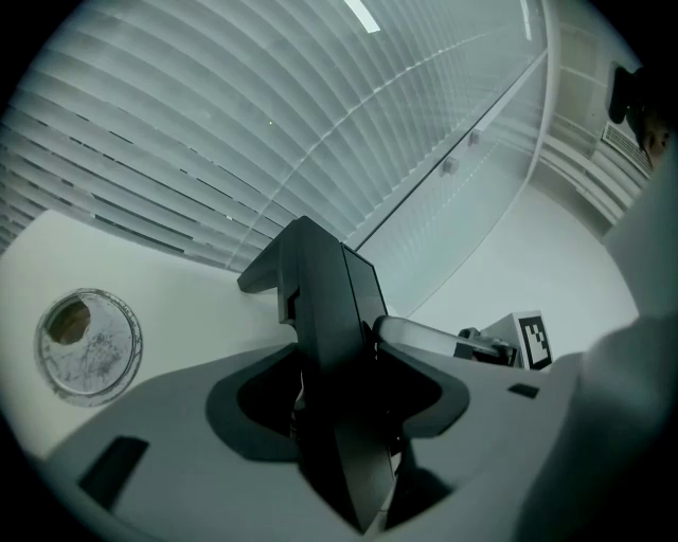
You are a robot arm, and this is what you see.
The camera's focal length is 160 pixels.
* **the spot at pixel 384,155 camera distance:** 19.7 cm
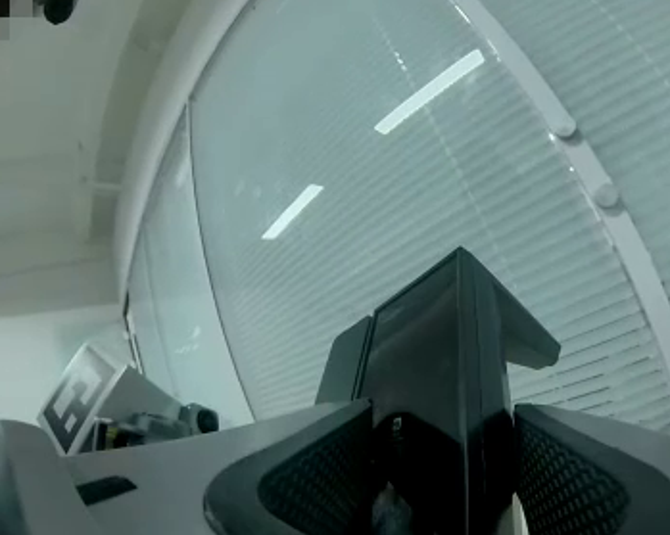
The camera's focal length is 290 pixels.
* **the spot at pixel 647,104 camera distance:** 19.3 cm
